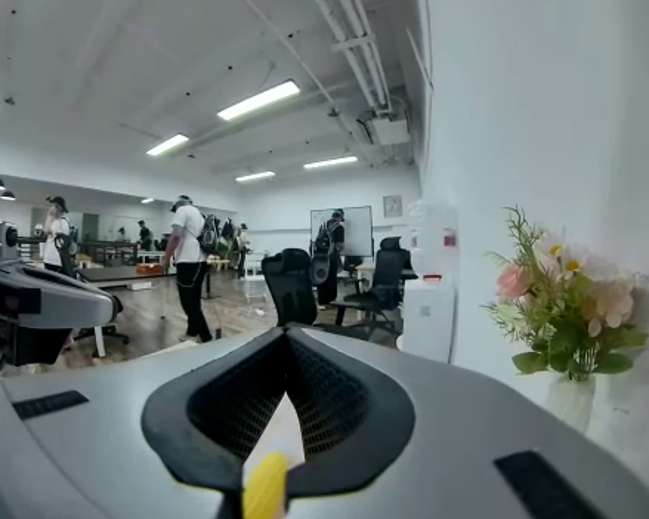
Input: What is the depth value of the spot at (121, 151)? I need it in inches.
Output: 118.3 inches
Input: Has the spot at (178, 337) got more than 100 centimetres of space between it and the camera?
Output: yes
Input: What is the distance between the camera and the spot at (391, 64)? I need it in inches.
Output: 80.9 inches
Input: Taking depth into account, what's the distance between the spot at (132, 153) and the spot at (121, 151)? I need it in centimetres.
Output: 22.1 centimetres
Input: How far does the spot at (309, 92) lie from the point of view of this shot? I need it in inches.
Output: 99.4 inches
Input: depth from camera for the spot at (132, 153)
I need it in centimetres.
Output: 317.8 centimetres
